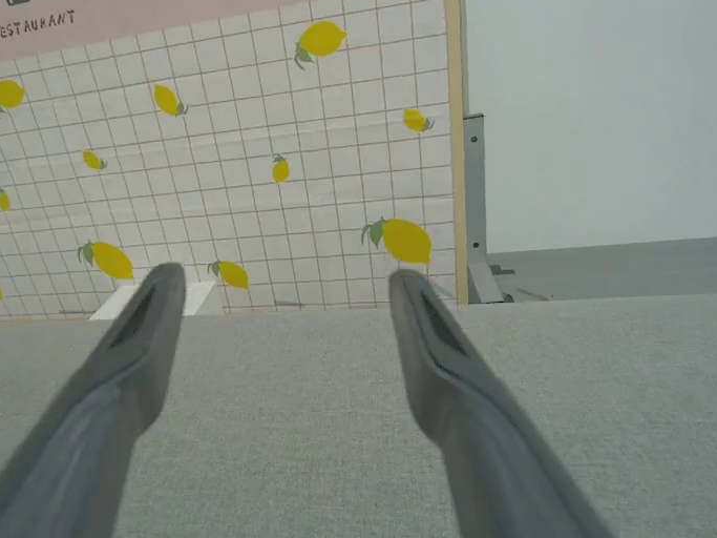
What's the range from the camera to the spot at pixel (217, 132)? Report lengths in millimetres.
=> 851
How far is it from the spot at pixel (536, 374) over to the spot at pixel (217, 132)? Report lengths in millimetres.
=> 680
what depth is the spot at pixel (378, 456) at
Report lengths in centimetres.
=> 28.9
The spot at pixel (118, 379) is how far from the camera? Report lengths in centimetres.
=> 7.7
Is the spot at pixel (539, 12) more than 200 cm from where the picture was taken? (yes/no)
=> No
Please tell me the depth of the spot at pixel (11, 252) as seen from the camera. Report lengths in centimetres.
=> 99.2
